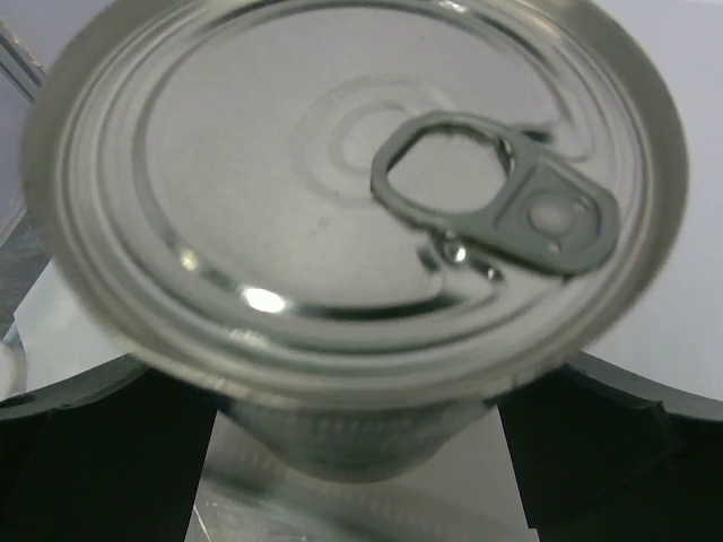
Can you see whether the point at [16, 370] or the point at [9, 174] is farther from the camera? The point at [9, 174]
I want to know how far the point at [567, 430] is from the point at [44, 334]. Report lengths in cm. 17.4cm
What's the distance to the point at [567, 430] from the camera position? Report lengths in cm. 9.0cm
I want to know how far the point at [700, 164] is from the camera. Report lengths in cm. 18.5cm
How far do you reckon the point at [635, 447] is from the point at [16, 370]? Report lengths in cm. 18.4cm
farther from camera: the point at [635, 447] or the point at [44, 334]? The point at [44, 334]
How far from the camera would you say the point at [80, 313] is? Report lengths in cm. 16.5cm
Now find how far the point at [700, 164] is from the point at [9, 174]. Report lengths in cm. 75.2cm
